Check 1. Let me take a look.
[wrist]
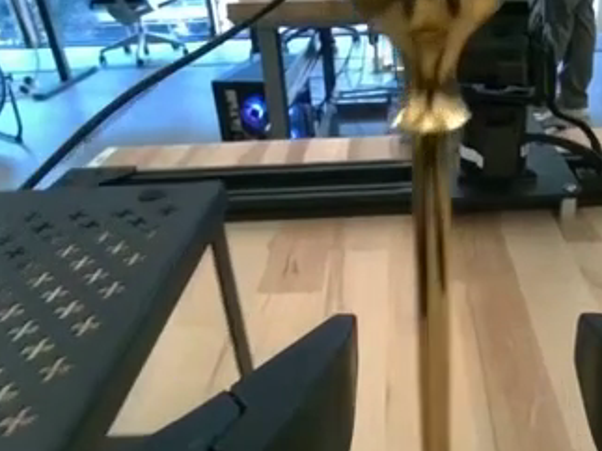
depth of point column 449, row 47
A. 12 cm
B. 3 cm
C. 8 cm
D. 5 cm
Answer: C
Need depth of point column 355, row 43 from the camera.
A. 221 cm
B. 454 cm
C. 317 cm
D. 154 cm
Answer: C
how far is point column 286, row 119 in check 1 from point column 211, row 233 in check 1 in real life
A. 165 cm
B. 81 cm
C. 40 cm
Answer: A
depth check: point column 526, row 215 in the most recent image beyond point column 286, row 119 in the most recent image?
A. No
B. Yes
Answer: A
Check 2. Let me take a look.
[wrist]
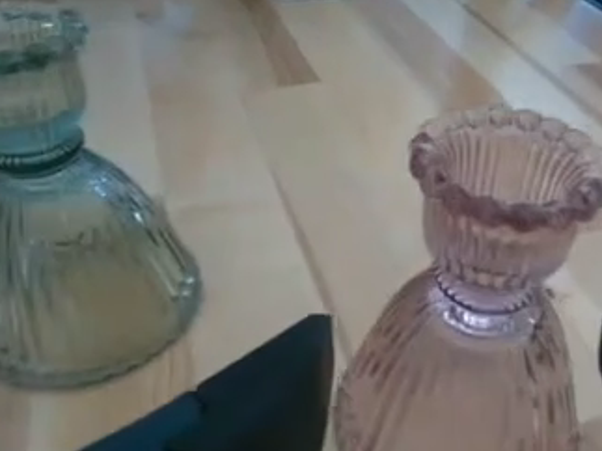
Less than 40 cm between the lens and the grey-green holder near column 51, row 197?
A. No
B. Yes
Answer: B
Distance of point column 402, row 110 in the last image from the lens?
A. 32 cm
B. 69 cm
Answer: A
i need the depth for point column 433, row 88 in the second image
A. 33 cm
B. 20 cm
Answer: A
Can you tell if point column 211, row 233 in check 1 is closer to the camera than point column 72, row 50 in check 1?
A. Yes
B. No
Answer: A
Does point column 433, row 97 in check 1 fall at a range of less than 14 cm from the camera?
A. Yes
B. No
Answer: A
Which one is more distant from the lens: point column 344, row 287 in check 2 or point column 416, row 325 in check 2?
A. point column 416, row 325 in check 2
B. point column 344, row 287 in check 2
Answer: B
